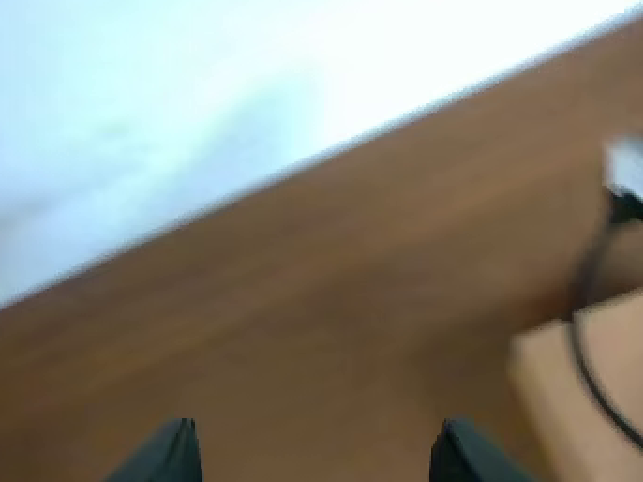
1. how far away is the surface at (177, 171) from the camera in this shot
648 millimetres.
2. Distance of the surface at (630, 96) from the lens?
655 millimetres.
3. Between the surface at (430, 169) and the surface at (105, 164), what's the distance?
339 millimetres.
